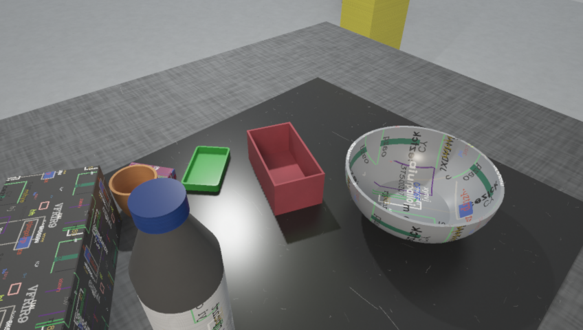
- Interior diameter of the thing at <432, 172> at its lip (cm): 15.4 centimetres
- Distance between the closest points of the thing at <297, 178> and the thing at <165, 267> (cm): 12.9 centimetres
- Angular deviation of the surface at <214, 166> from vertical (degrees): 90 degrees
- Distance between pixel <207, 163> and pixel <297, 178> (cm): 12.0 centimetres
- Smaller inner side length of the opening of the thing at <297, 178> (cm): 5.4 centimetres
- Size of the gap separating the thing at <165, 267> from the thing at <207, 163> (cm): 15.7 centimetres
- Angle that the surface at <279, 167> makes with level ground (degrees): 0 degrees
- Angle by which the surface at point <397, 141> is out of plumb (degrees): 16 degrees
